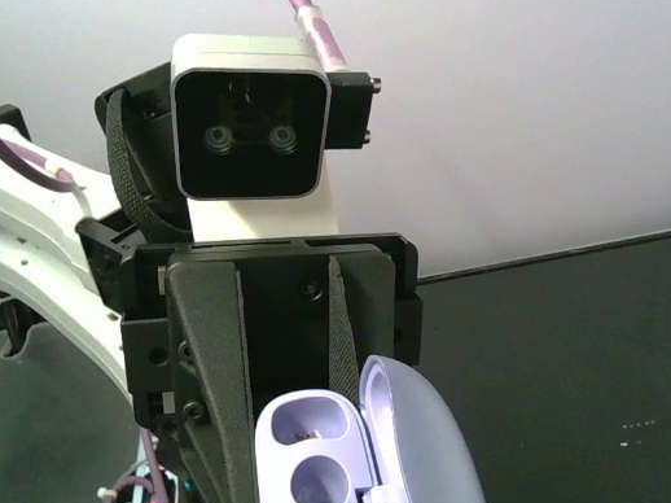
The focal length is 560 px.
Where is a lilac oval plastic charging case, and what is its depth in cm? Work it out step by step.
Position in the image: (373, 460)
Edge pixels: (257, 465), (473, 465)
Size in the image = 473 - 257 = 216 px
Physical size ≈ 5.2 cm
Depth = focal length · physical size / size in the image = 560 · 5.2 / 216 = 13.5 cm
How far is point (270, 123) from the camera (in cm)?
15.8
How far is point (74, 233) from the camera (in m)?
0.324
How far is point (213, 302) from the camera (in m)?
0.166
